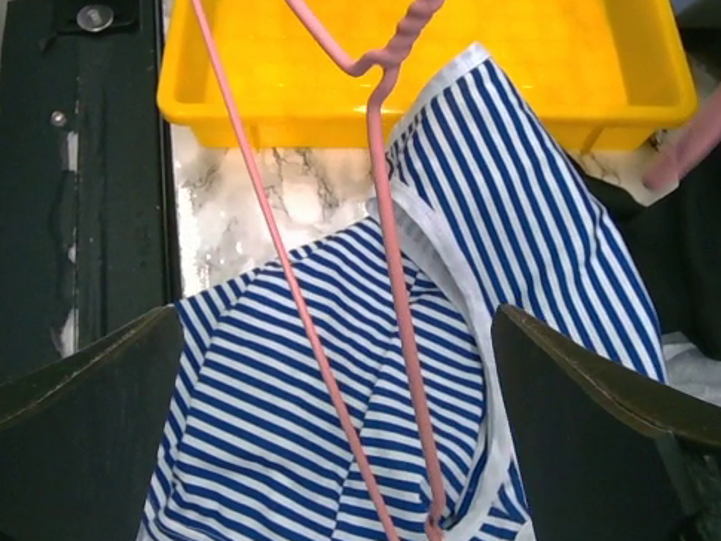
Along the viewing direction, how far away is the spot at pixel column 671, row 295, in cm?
about 32.9 cm
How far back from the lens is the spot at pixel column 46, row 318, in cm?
about 39.4 cm
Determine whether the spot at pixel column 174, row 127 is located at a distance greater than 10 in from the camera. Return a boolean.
true
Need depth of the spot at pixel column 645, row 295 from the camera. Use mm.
about 331 mm
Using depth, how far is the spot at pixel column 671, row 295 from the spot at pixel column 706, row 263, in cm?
about 2.6 cm
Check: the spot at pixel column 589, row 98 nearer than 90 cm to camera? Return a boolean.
true
